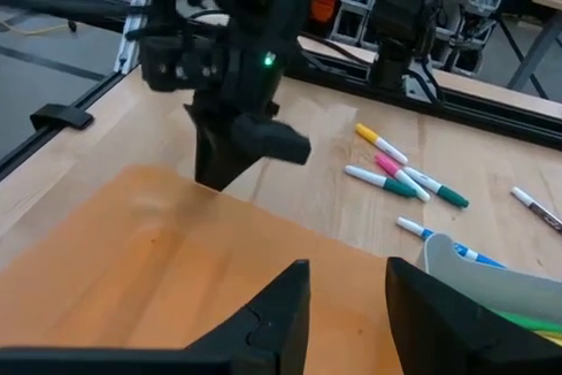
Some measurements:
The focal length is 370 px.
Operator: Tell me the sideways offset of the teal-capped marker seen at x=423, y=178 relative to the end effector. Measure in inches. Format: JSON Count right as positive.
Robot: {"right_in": 5.2}
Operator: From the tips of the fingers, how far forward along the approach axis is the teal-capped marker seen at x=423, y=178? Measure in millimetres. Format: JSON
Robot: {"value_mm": 347}
